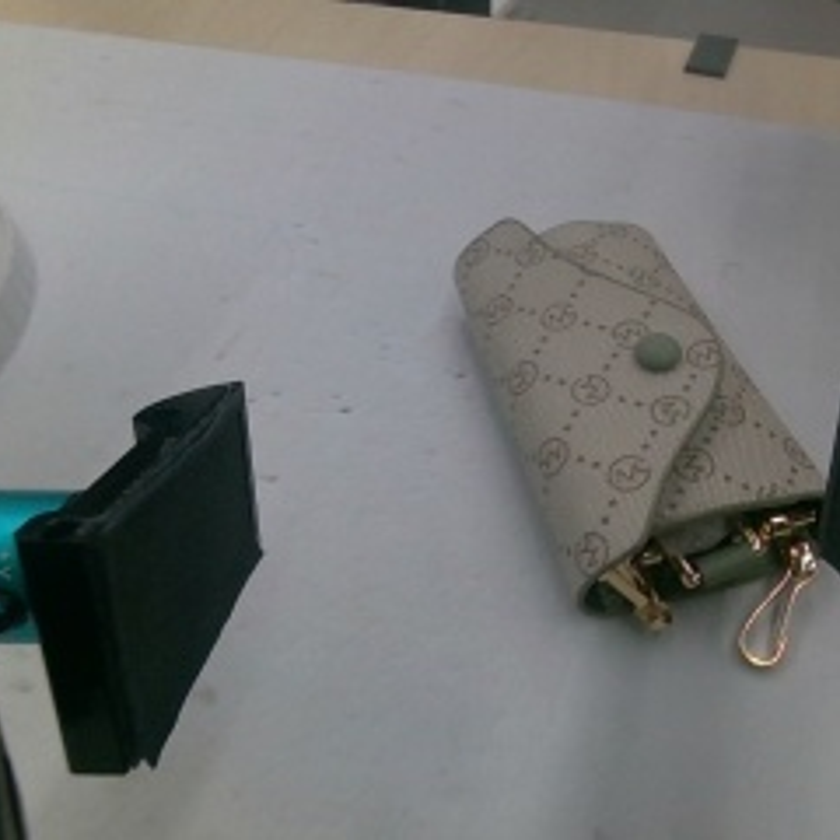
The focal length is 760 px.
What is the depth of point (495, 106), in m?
0.314
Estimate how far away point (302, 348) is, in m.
0.220
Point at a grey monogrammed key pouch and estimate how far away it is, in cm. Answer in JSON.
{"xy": [659, 453], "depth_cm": 15.4}
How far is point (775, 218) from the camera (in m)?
0.262
